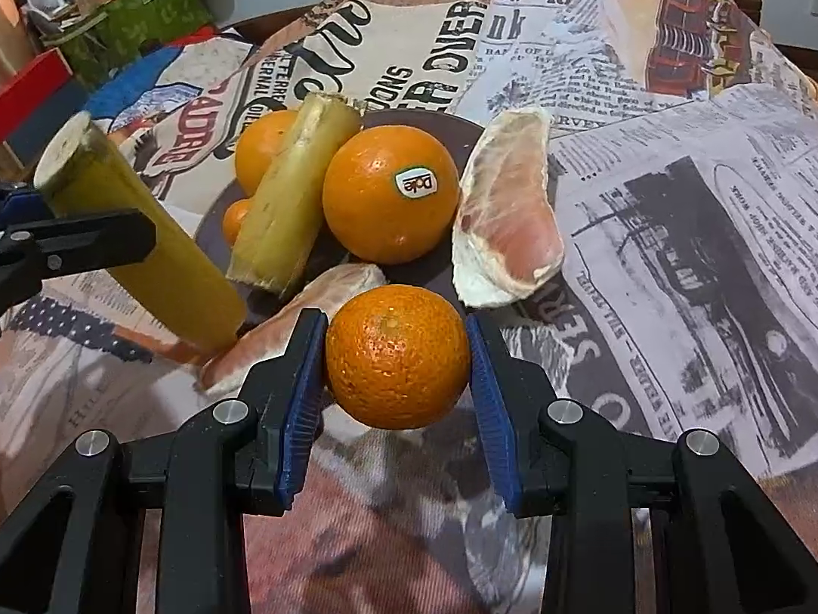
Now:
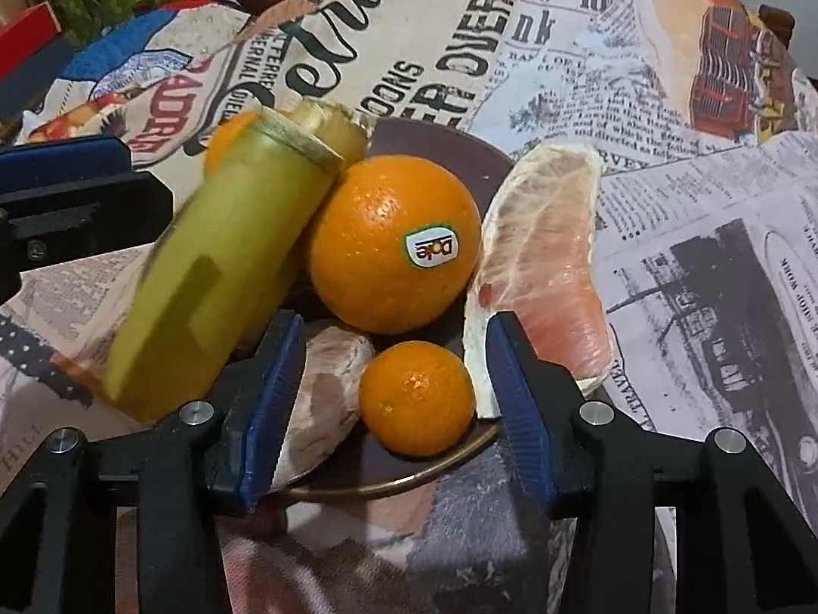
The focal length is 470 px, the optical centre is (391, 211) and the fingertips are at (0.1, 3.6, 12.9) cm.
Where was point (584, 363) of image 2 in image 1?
[541, 254]
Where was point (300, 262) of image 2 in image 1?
[318, 207]
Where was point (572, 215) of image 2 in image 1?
[528, 154]
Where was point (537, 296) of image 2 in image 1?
[503, 215]
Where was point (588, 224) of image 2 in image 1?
[541, 160]
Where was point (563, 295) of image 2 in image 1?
[523, 211]
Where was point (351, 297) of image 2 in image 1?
[359, 224]
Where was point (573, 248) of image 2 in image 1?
[530, 178]
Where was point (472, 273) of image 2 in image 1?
[455, 209]
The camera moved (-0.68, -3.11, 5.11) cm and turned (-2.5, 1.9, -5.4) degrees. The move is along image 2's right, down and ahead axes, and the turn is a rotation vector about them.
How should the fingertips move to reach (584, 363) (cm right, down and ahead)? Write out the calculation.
In image 1: (541, 254)
Lens distortion: too large to triangulate
Estimated depth ≈ 12.8 cm
Right of the camera ≈ 5.8 cm
Down from the camera ≈ 4.6 cm
Offset = (right, down, depth) - fingertips = (5.8, 4.6, 12.8) - (0.1, 3.6, 12.9) = (5.7, 1.0, -0.1) cm
Would the fingertips close on that exact spot? no
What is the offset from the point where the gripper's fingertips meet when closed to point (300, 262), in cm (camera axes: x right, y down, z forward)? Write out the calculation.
In image 1: (318, 207)
Lens distortion: small
With the camera's turn undone = (318, 207) rotated by (2.5, -1.9, 5.4) degrees = (304, 179)
Shift in y = 179 - 262 = -83 px
Pixels from centre = 179 - 211 = -32 px
Depth = (focal length * move down - pixels from centre * move ahead) / shift = (470 * (-3.11) - (-32) * 5.11) / (-83) = (-1461.7 - (-163.52)) / (-83) = -1298.18 / (-83) = 15.6 cm
Right of the camera = (x - centre x) * depth / focal length = (300 - 391) * 15.6 / 470 = -3.0 cm
Down from the camera = (y - centre y) * depth / focal length = (262 - 211) * 15.6 / 470 = 1.7 cm
Offset = (right, down, depth) - fingertips = (-3.0, 1.7, 15.6) - (0.1, 3.6, 12.9) = (-3.1, -1.9, 2.7) cm
Would the fingertips close on that exact spot? no
